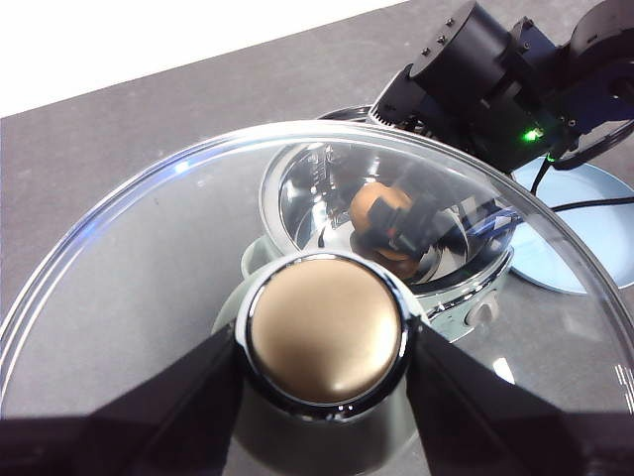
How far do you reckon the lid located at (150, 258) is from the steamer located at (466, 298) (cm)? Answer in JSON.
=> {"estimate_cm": 33.6}
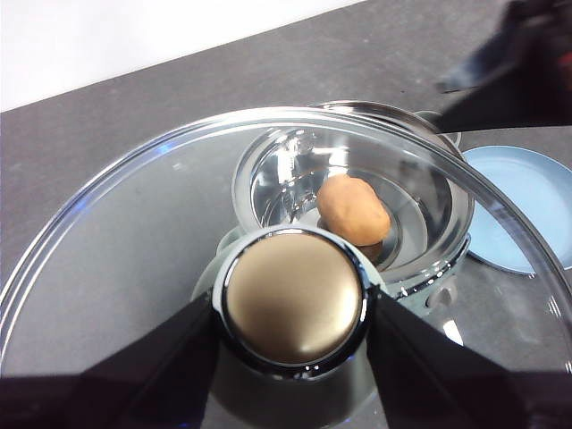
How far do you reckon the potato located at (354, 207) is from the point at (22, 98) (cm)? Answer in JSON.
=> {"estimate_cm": 64.7}
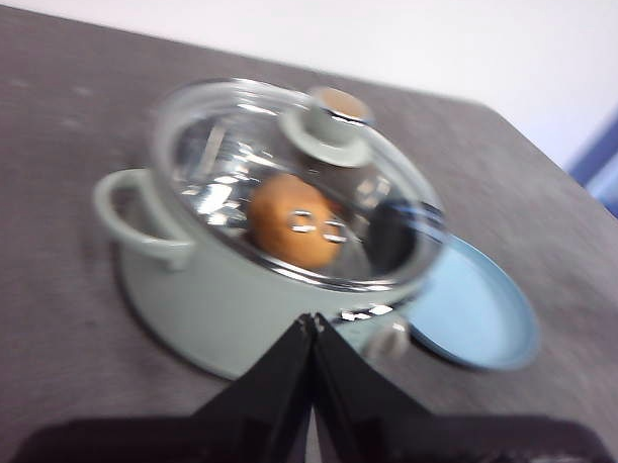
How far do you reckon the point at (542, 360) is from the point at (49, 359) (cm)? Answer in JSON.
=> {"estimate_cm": 48.5}
